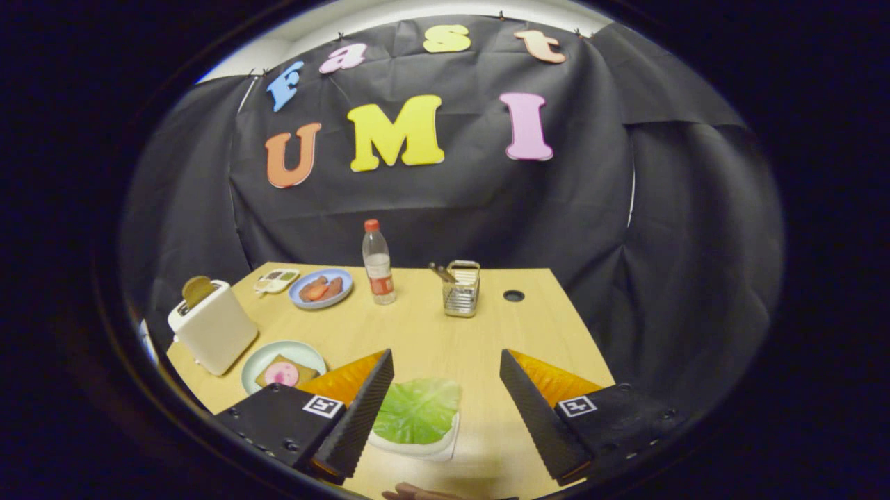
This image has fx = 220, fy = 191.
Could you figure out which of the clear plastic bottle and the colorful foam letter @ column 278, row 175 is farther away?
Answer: The colorful foam letter.
